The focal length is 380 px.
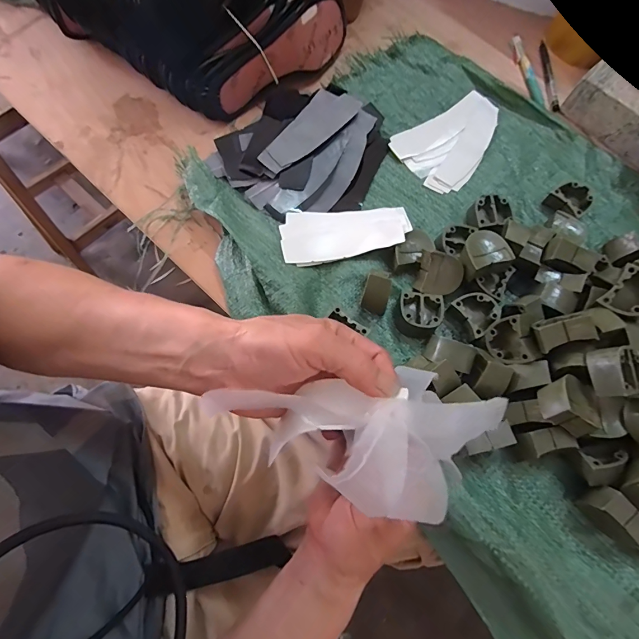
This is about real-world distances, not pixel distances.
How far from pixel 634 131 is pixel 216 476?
2.073ft

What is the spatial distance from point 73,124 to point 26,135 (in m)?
1.121

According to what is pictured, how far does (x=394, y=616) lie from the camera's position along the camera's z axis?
93.8cm

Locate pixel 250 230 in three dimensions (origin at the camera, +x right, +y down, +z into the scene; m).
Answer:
(-0.072, -0.093, 0.399)

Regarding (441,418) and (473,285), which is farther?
(473,285)

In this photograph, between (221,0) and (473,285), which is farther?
(221,0)

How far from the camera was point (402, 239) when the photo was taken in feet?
1.318

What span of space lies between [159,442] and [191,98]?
1.332ft

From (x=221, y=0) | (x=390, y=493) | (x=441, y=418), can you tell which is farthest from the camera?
(x=221, y=0)

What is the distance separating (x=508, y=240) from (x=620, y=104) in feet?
0.816

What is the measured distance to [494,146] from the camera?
476 millimetres

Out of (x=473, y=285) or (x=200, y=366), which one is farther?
(x=473, y=285)

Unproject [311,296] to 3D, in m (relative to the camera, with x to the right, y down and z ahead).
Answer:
(-0.008, -0.025, 0.404)

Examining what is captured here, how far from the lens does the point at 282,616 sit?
28.0cm

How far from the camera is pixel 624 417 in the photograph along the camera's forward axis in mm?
330

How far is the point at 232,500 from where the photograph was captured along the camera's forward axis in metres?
0.394

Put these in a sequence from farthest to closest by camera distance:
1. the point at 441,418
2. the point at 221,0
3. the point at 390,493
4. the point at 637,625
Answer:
the point at 221,0 > the point at 637,625 > the point at 441,418 > the point at 390,493

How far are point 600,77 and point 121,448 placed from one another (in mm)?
693

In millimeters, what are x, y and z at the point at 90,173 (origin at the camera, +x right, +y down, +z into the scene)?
(-272, -173, 450)

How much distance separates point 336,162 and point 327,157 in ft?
0.038

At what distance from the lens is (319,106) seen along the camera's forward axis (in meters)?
0.454

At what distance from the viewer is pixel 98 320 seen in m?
0.277

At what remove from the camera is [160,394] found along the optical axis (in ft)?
1.544
